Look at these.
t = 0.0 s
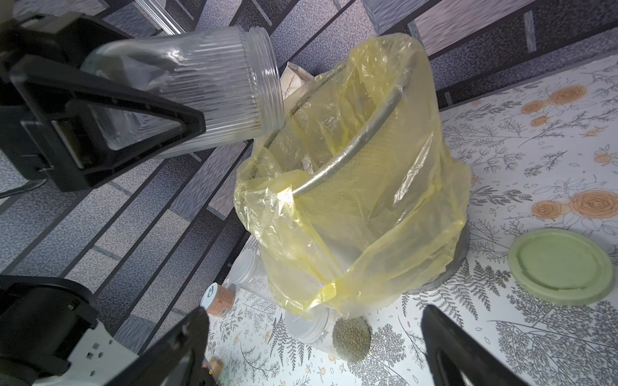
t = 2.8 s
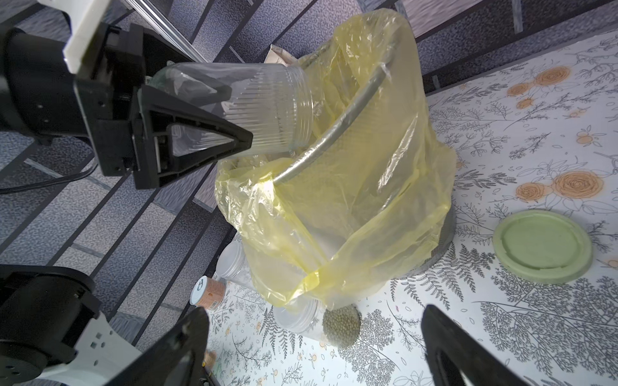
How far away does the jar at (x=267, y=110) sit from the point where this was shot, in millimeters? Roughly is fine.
Close to 191 millimeters.
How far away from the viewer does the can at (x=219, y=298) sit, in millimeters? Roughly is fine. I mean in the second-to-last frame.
614 millimeters.
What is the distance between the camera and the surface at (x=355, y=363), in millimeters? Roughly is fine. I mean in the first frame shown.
Its depth is about 332 millimeters.
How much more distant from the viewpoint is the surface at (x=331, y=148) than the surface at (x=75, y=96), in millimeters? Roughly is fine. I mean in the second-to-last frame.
Around 238 millimeters, I think.
